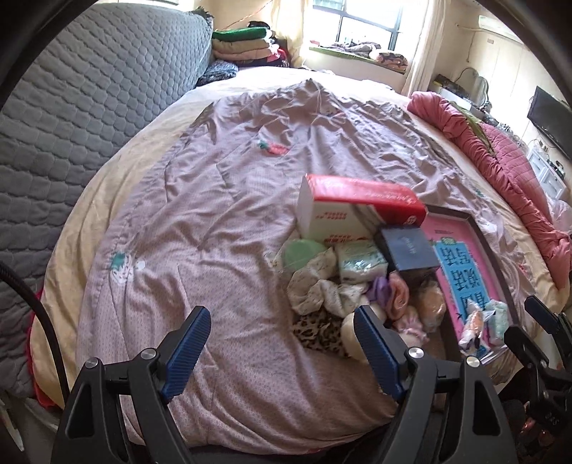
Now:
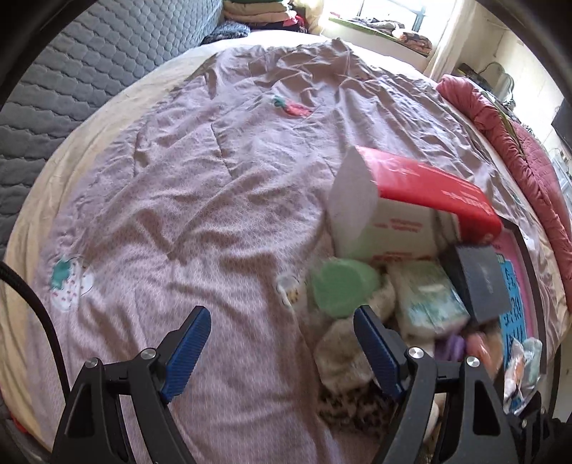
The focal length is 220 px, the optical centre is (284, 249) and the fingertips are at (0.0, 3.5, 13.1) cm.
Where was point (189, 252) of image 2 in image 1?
[211, 244]
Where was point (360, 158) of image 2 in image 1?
[307, 183]
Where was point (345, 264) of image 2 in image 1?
[302, 242]
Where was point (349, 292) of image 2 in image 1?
[304, 255]
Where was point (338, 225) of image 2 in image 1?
[301, 224]
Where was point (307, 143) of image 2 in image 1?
[284, 175]
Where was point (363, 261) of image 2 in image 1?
[316, 241]
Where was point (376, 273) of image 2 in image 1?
[323, 246]
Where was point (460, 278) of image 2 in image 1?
[385, 247]
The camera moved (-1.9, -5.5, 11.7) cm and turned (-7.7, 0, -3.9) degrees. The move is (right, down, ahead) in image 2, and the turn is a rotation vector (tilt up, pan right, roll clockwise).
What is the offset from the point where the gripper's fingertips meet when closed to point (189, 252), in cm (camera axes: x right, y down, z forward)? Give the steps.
In image 1: (211, 244)
Lens distortion: small
Without the rotation = (211, 244) rotated by (7.7, 0, 3.9) degrees = (212, 209)
Parallax in y = 209 - 252 = -43 px
Pixels from centre = 209 - 249 = -40 px
Depth = (focal length * move down - pixels from centre * move ahead) / parallax = (220 * (-5.5) - (-40) * 11.7) / (-43) = (-1210 - (-468)) / (-43) = -742 / (-43) = 17.3 cm
Right of the camera: about -7.9 cm
Down from the camera: about 0.2 cm
Offset = (right, down, depth) - fingertips = (-7.9, 0.2, 17.3) - (0.0, 3.5, 13.1) = (-7.9, -3.3, 4.2) cm
Between the fingers? no
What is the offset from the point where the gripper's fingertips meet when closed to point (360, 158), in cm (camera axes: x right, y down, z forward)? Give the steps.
In image 1: (307, 183)
Lens distortion: too large to triangulate
Depth by eye: about 14.6 cm
Right of the camera: about 5.7 cm
Down from the camera: about -6.8 cm
Offset = (right, down, depth) - fingertips = (5.7, -6.8, 14.6) - (0.0, 3.5, 13.1) = (5.7, -10.3, 1.5) cm
Between the fingers? no
